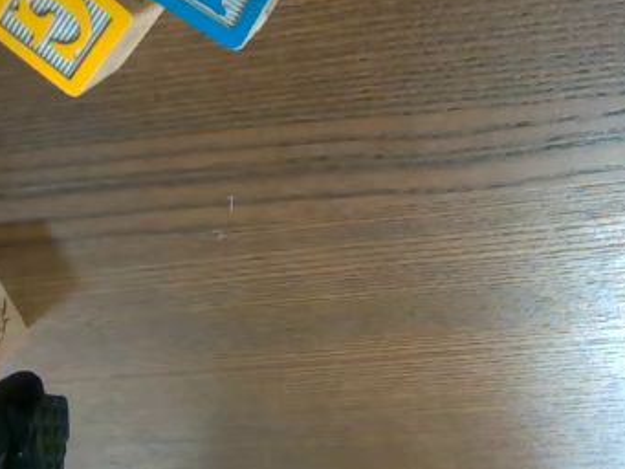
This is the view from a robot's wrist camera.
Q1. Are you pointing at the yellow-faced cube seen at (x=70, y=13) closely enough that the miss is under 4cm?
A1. No

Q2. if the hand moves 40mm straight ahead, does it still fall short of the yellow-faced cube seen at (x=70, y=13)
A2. Yes

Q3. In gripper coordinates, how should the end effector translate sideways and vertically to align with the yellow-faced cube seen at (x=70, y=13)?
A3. 7.0cm left, then 5.0cm up

